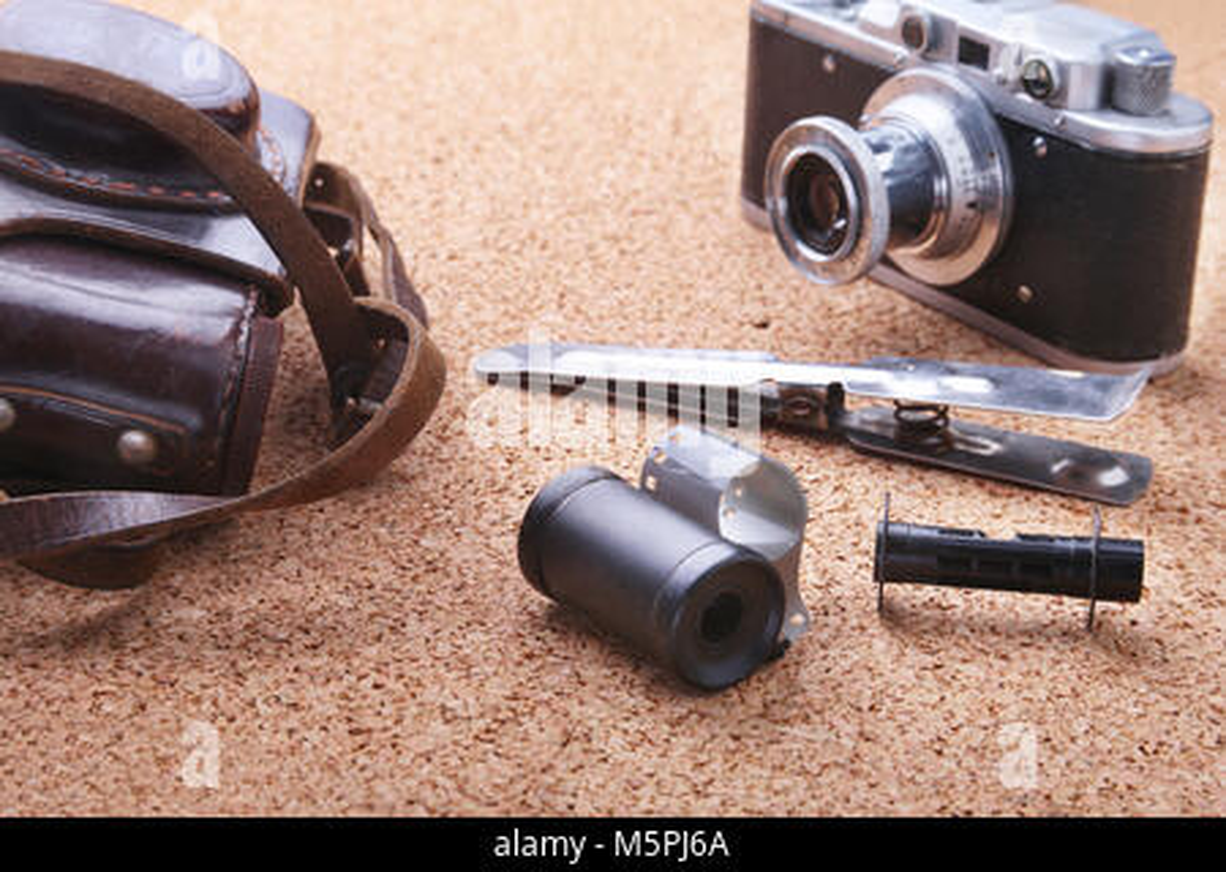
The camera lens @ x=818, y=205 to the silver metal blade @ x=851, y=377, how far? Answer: 48 mm.
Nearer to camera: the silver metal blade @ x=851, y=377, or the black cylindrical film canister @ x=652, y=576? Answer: The black cylindrical film canister.
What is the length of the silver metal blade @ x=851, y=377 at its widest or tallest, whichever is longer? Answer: 111 mm.
